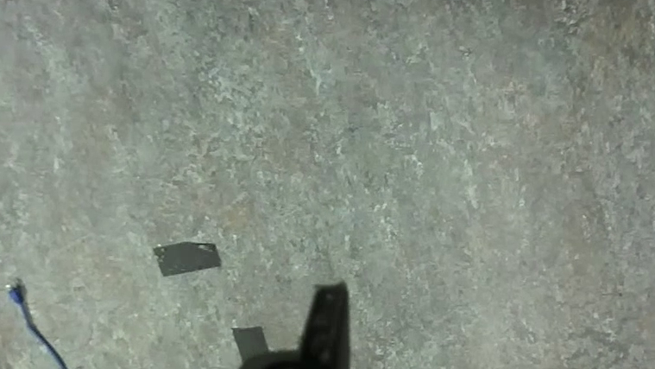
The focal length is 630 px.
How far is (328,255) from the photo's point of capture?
36.97 inches

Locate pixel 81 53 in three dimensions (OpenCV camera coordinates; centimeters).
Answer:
(-33.3, -17.7, 92.2)

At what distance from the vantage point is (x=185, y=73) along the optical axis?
900 millimetres

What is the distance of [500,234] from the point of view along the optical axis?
0.875 m

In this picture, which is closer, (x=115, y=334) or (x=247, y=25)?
(x=247, y=25)

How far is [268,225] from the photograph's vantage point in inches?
37.15

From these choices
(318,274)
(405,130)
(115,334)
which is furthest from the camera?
(115,334)

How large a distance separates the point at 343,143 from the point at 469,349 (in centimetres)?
36.8

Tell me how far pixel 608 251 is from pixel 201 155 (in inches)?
23.32

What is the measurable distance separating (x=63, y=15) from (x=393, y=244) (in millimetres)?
546

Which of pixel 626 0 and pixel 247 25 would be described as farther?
pixel 247 25

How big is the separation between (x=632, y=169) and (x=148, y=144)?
67.3 cm

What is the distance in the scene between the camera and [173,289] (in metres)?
1.006

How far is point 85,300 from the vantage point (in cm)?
104.2

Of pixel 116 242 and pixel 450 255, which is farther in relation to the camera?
pixel 116 242

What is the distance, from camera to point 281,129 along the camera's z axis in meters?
0.897

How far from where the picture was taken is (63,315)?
3.469 ft

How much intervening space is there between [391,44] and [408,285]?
34.6 centimetres

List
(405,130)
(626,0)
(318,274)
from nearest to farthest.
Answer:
(626,0) < (405,130) < (318,274)

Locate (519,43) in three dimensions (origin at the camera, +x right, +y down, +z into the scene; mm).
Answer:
(245, -179, 799)

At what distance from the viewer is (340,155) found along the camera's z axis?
891 millimetres

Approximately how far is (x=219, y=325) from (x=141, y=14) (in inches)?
18.45

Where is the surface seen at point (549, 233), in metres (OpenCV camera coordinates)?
(0.311, 0.069, 0.861)
